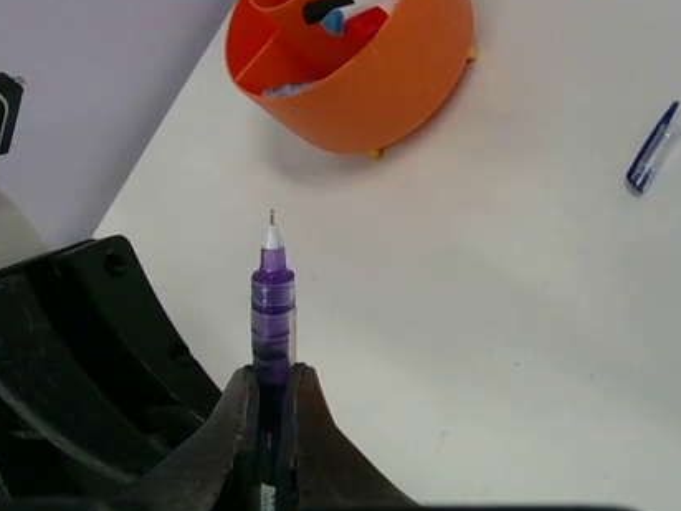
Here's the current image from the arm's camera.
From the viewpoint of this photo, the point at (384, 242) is 42.3 centimeters away.
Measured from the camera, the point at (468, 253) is 38.5 centimeters away.
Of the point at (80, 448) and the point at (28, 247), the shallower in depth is the point at (80, 448).
